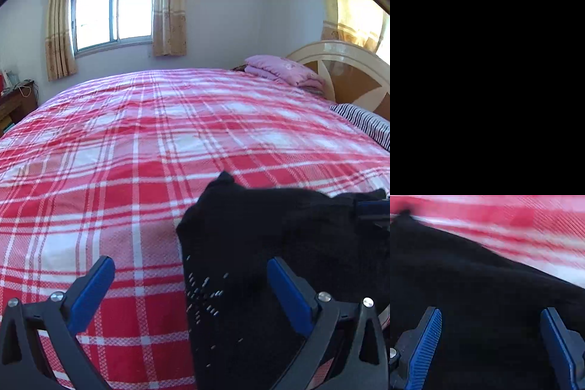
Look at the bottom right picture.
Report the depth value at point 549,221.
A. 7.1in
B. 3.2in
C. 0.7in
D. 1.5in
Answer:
A
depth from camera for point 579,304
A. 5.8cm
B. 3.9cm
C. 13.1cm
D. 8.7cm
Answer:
C
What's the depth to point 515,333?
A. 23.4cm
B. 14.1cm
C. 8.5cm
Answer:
B
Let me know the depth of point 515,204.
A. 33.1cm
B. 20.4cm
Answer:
B
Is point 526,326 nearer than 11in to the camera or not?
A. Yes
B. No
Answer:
A
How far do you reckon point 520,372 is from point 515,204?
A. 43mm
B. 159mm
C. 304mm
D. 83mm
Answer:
B
